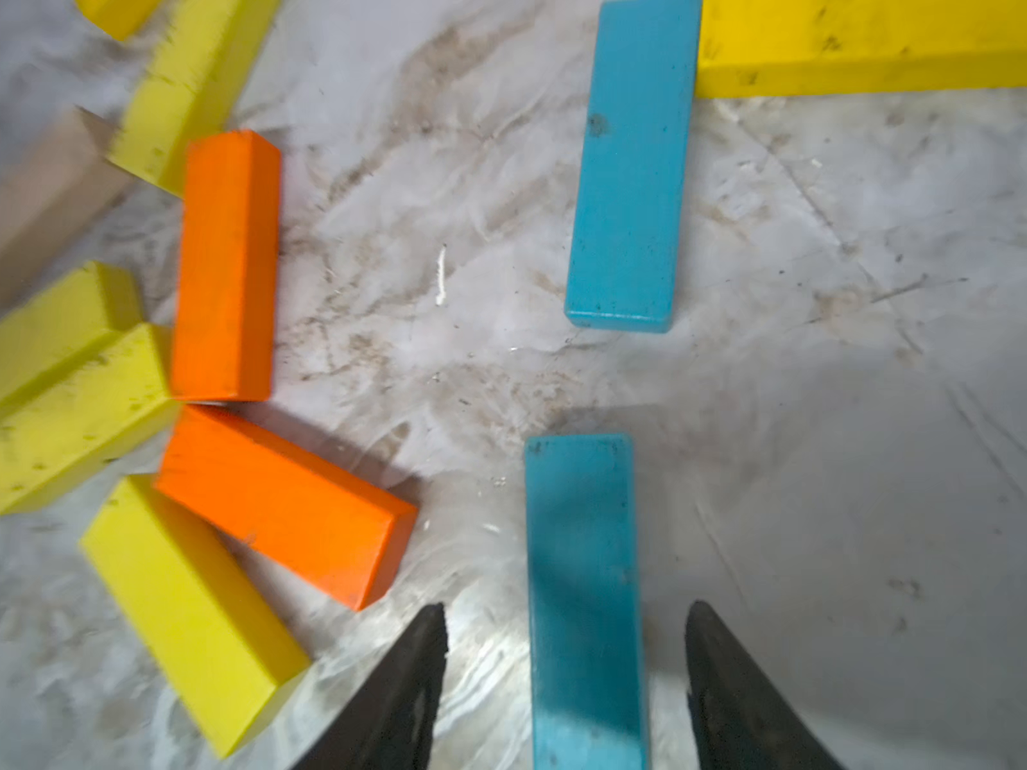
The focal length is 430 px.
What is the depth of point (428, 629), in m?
0.09
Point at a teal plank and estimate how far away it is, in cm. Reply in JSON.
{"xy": [583, 534], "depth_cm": 11.3}
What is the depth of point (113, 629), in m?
0.16
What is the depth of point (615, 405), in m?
0.13
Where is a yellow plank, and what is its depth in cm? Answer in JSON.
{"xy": [879, 46], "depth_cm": 11.0}
